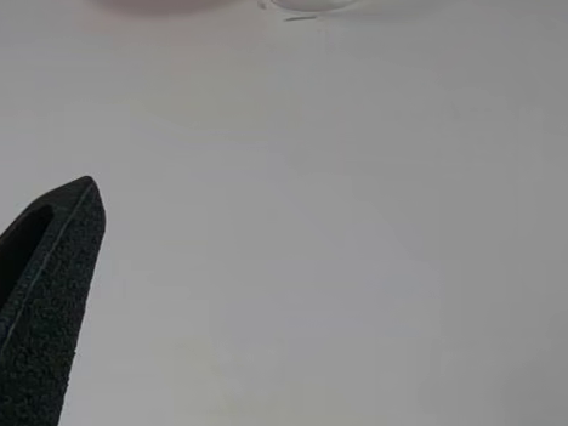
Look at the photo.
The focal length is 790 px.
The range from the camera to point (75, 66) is 19.5 inches.
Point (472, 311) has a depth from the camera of 12.3 inches.
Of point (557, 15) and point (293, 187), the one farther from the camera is point (557, 15).
